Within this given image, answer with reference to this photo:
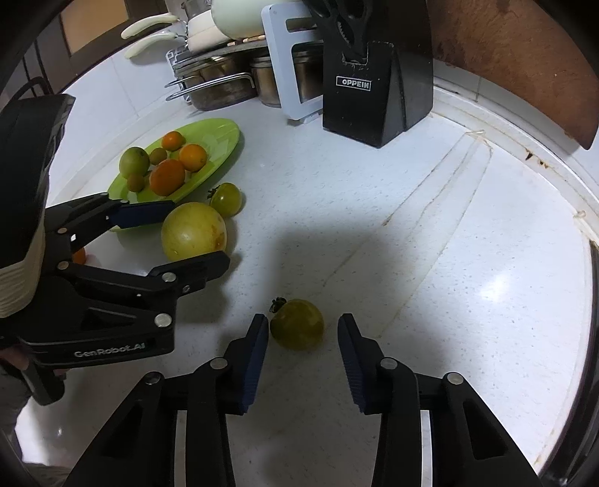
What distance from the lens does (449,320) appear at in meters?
0.122

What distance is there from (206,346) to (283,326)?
0.062 m

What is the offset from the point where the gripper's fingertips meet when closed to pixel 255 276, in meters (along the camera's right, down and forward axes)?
(-0.034, -0.023, 0.029)

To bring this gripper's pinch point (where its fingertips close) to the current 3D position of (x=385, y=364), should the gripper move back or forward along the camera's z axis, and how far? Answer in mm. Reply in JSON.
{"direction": "back", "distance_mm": 55}

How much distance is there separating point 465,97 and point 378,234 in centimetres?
29.6

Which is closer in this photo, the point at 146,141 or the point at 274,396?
the point at 274,396

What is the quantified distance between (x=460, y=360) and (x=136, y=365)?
0.743ft

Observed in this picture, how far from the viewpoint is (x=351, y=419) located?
10.2 cm

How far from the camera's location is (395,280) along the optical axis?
0.142 m

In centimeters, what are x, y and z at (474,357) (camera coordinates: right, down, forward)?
(10.8, 6.4, 10.5)

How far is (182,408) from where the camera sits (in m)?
0.060

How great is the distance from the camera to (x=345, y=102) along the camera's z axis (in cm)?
20.3

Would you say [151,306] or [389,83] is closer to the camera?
[151,306]

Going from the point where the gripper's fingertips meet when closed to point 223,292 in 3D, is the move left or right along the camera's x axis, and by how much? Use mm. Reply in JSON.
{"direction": "left", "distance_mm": 57}

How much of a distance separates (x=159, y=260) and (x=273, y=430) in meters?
0.164

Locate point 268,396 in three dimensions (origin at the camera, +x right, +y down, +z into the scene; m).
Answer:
(-0.020, 0.080, 0.114)

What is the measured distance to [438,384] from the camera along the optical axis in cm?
6.5

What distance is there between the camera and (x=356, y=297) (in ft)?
0.460

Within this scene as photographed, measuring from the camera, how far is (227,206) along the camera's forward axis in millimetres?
177

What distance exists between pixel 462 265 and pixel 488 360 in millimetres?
72

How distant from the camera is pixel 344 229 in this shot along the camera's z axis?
0.554 ft

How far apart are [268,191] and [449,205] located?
0.163 metres

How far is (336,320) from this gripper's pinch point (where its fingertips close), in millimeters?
20

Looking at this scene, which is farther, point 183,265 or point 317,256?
point 317,256

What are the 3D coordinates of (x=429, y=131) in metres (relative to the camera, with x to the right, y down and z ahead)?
(0.167, -0.166, 0.238)

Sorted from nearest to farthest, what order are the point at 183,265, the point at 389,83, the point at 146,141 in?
the point at 183,265, the point at 389,83, the point at 146,141

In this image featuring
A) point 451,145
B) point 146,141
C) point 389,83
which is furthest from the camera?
point 146,141
